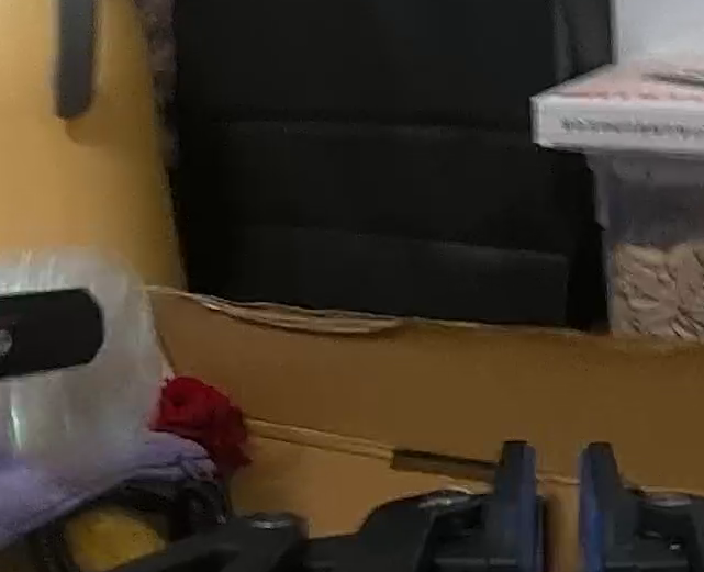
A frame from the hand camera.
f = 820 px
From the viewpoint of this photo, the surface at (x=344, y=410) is 359 mm away.
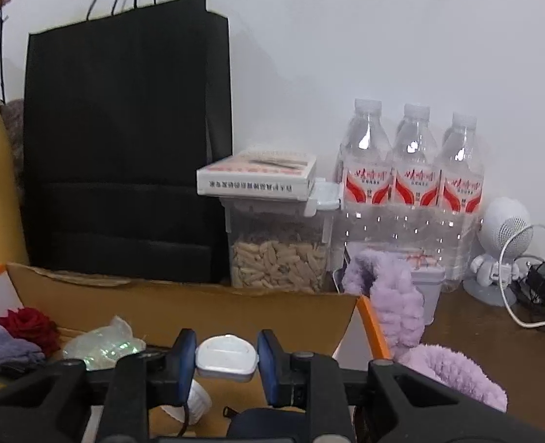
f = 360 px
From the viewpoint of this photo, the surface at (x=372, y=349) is 208 mm away.
